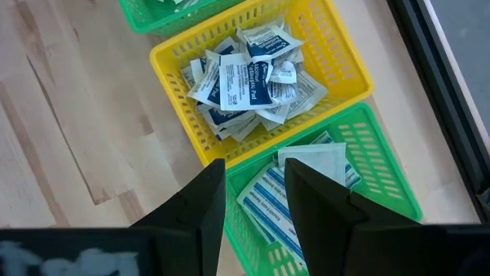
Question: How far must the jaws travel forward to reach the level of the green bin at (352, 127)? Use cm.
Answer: 13.3

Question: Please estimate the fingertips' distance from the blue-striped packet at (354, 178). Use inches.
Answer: 7.7

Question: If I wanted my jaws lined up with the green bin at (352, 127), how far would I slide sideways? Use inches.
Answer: 3.8 to the right

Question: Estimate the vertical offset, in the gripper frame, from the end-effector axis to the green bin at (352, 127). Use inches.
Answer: 1.2 down

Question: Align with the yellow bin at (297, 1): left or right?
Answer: right

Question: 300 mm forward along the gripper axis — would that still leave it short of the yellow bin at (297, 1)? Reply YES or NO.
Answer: NO

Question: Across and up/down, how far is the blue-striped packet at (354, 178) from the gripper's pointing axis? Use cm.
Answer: 10.9 to the right and 8.6 down

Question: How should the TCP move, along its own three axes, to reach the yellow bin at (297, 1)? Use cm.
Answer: 4.5 to the right, 7.9 up and 16.6 forward

